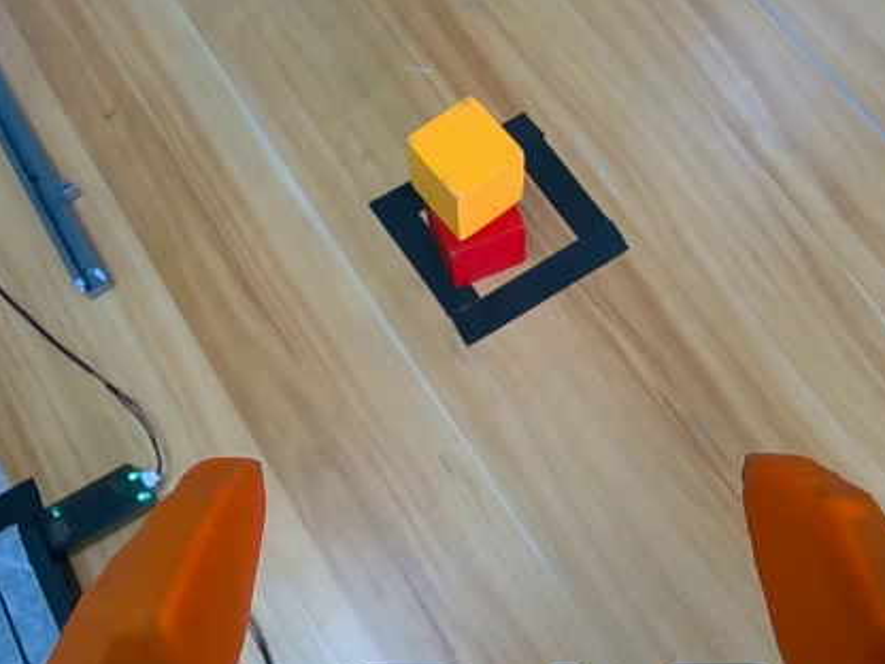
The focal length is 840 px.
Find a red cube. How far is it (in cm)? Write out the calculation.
Pixel: (498, 245)
Endpoints: (438, 249), (525, 245)
Apparent size = √((525 − 438)² + (249 − 245)²) = 87 px
True size ≈ 4.5 cm
Depth = focal length × true size / apparent size = 840 × 4.5 / 87 = 43.4 cm
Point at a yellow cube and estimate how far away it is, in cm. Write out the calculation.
Pixel: (464, 156)
Endpoints: (435, 120), (499, 213)
Apparent size = √((499 − 435)² + (213 − 120)²) = 113 px
True size ≈ 5.1 cm
Depth = focal length × true size / apparent size = 840 × 5.1 / 113 = 37.9 cm
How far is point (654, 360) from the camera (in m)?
0.429
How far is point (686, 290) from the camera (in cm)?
43.8
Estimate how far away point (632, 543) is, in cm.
40.7
